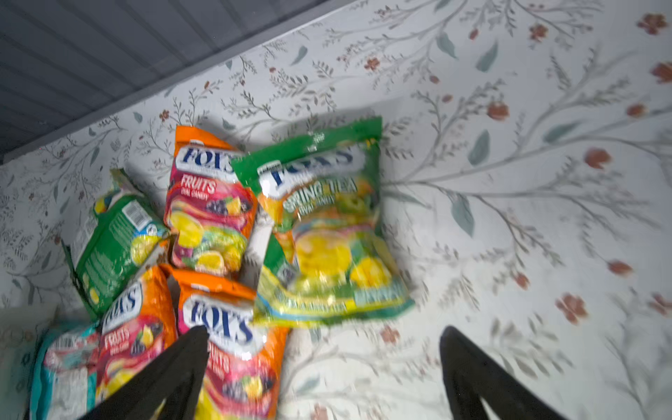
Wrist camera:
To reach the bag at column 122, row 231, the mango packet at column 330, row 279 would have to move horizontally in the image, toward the left.
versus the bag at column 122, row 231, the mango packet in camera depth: closer
